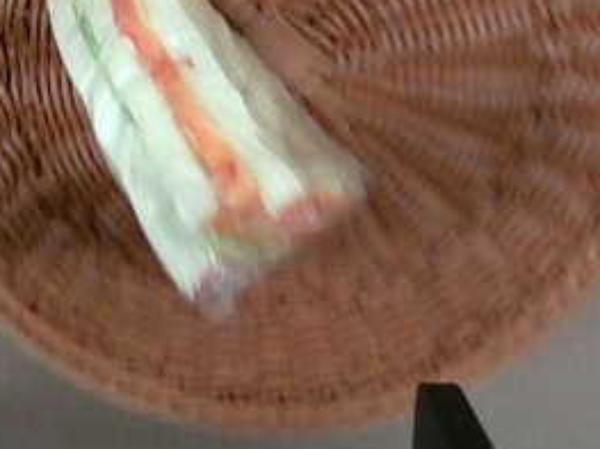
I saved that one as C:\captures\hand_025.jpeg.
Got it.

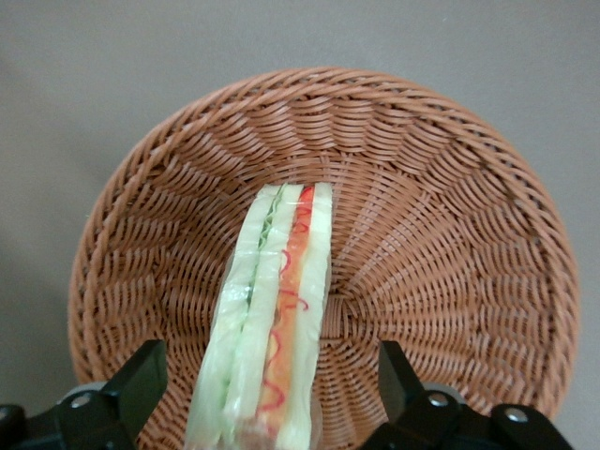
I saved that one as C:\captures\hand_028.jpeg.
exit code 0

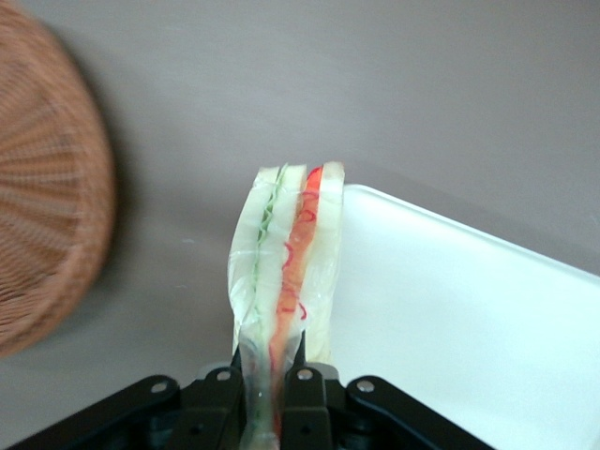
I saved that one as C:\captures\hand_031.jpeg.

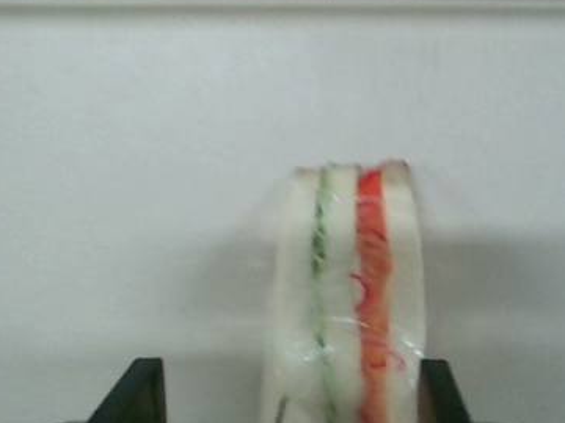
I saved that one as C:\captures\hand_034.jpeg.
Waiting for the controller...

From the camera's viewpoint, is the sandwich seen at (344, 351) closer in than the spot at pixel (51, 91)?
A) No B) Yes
B
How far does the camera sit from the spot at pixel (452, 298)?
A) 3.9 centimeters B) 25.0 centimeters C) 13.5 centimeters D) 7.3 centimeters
B
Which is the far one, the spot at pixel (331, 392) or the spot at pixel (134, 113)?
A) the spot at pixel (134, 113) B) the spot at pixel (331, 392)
A
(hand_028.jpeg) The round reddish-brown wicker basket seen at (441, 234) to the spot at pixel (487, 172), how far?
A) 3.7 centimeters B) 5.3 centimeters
B
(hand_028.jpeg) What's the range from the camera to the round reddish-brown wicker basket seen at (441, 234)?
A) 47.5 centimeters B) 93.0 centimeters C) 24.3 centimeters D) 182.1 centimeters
C
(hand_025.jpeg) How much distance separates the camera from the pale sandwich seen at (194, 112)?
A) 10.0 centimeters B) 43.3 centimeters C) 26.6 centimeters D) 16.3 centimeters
C
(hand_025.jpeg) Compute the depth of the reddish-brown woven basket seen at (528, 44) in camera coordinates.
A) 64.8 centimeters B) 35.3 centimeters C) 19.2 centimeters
B
